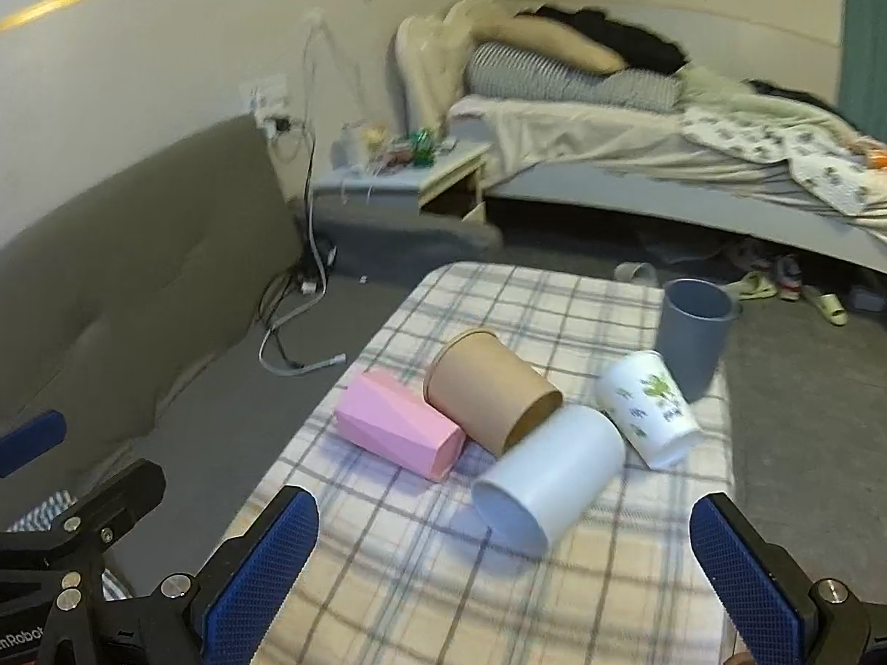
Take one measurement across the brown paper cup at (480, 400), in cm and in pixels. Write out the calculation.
True span ≈ 7.1 cm
Opposite edges: (459, 425), (518, 357)
Span in pixels = √((518 - 459)² + (425 - 357)²) = 90 px
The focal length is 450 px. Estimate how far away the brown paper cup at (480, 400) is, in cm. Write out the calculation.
Depth = focal length · true span / span in pixels = 450 · 7.1 / 90 = 35.5 cm
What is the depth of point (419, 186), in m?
1.102
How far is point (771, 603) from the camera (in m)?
0.064
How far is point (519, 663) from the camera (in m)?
0.242
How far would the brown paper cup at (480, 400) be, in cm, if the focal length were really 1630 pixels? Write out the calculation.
Depth = focal length · true span / span in pixels = 1630 · 7.1 / 90 = 128.6 cm
